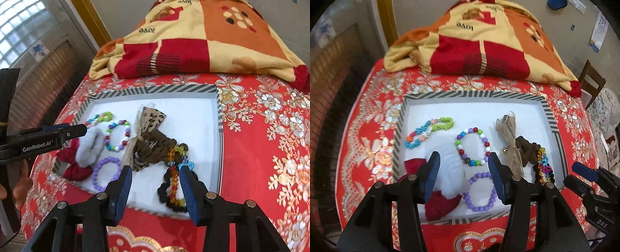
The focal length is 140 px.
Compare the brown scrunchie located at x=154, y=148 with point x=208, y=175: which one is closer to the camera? point x=208, y=175
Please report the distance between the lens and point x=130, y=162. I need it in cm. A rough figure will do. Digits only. 20
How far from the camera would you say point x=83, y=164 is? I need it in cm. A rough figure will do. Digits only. 23
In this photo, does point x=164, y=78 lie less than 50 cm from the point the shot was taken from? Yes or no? Yes
